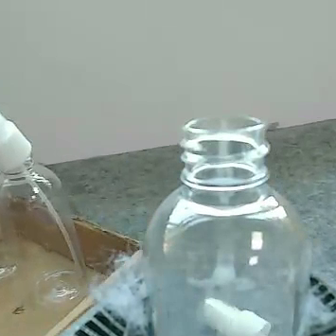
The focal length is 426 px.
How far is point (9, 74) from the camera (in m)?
0.40
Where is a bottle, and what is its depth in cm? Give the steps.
Location: (226, 281)
Edges: (149, 283), (308, 283)
Apparent size = 308 - 149 = 159 px
True size ≈ 4.2 cm
Depth = focal length * true size / apparent size = 426 * 4.2 / 159 = 11.3 cm
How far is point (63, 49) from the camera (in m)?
0.40
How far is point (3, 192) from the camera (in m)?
0.24
